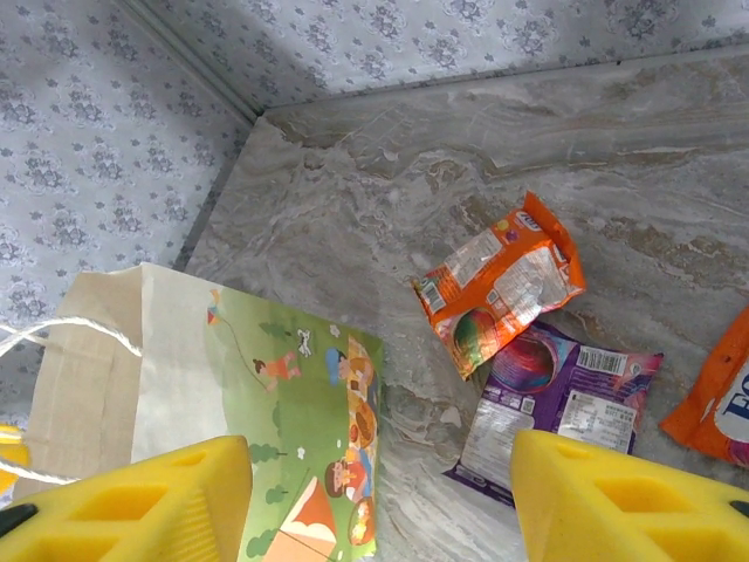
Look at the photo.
Given the purple packet at 562,404 and the orange packet at 497,282, the farther one from the lens is the orange packet.
From the image, the width of the orange packet at 497,282 is estimated at 15.4 centimetres.
Straight-line distance, the purple packet at 562,404 to the orange packet at 497,282: 12.1 centimetres.
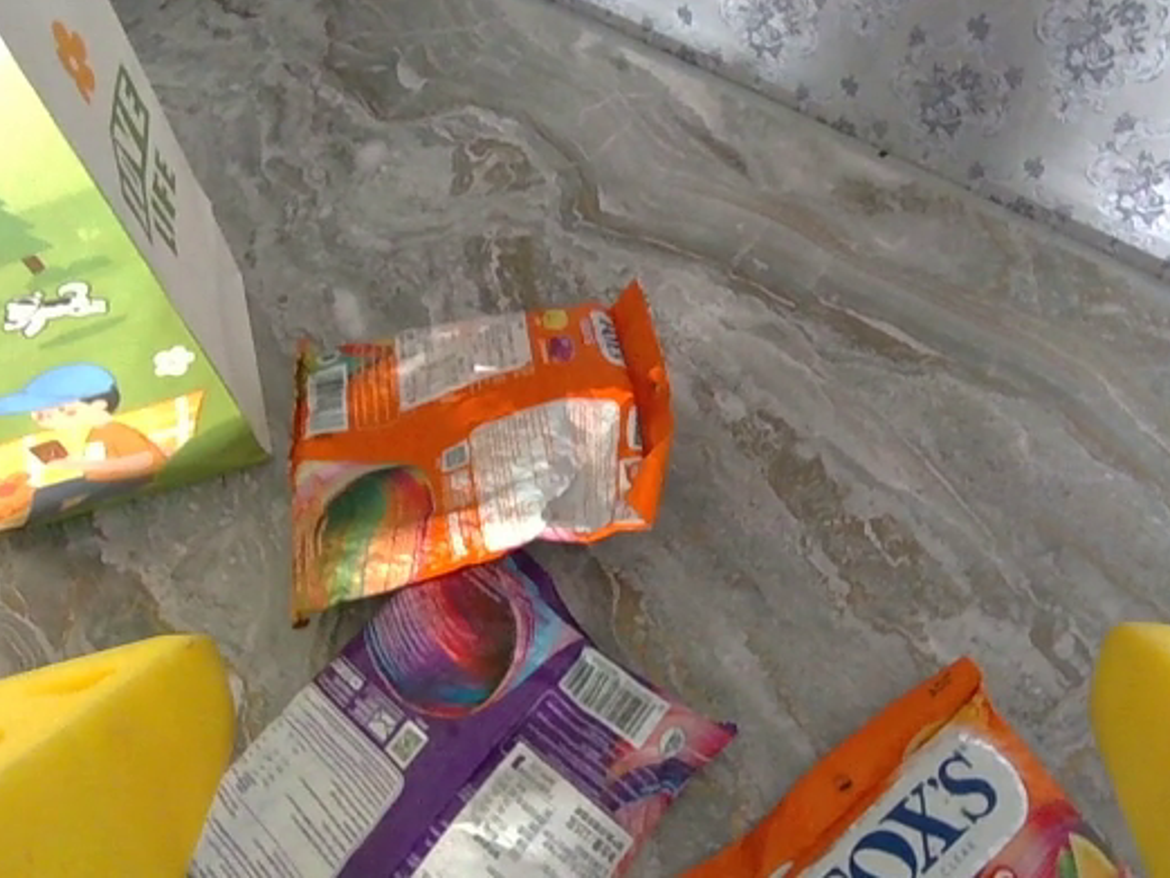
Given the purple packet at 448,733 and the orange packet at 474,452, the farther one from the lens is the orange packet.
Straight-line distance, the orange packet at 474,452 to the purple packet at 448,733: 9.9 centimetres.
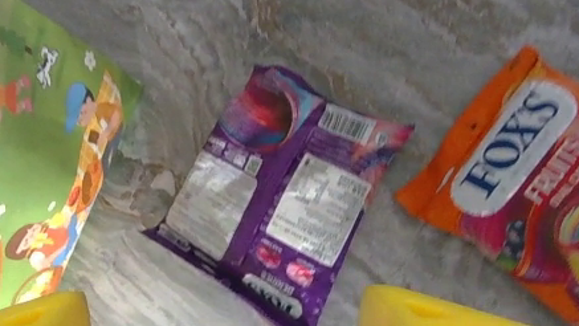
Straight-line distance, the flat purple foil packet at 277,196 to the orange foil packet at 535,170: 15.6 centimetres.
